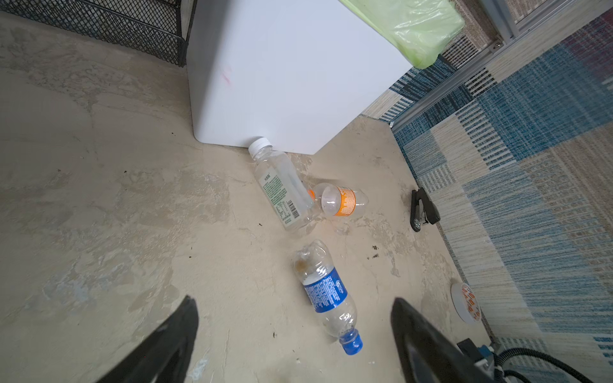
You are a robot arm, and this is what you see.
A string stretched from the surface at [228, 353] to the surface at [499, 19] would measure 84.7cm.
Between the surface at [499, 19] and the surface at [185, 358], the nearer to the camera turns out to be the surface at [185, 358].
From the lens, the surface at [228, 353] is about 26.3cm away.
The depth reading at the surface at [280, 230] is 37.5cm.
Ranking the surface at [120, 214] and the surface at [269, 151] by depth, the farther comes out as the surface at [269, 151].
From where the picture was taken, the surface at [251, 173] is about 39.1cm away.
